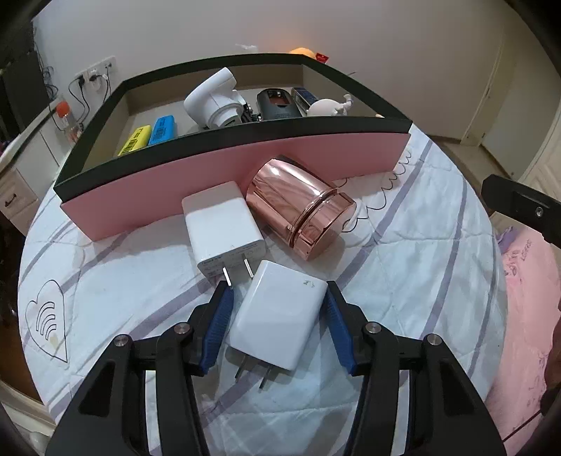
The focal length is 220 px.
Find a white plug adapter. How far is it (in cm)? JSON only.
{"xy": [224, 235], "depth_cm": 11.5}
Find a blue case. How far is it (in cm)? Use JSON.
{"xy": [162, 132], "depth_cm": 17.2}
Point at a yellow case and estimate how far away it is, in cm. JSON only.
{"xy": [139, 138], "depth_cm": 17.0}
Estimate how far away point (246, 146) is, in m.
0.12
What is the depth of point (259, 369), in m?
0.09
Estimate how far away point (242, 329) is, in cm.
9.2
